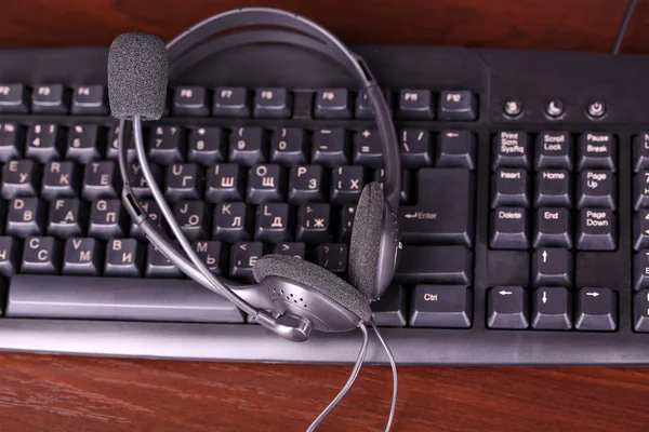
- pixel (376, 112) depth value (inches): 22.7
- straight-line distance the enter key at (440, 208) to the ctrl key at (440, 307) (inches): 1.8
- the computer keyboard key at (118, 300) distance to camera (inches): 22.5
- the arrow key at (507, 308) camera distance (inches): 22.0
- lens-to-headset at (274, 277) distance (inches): 20.9
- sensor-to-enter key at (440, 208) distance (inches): 22.7
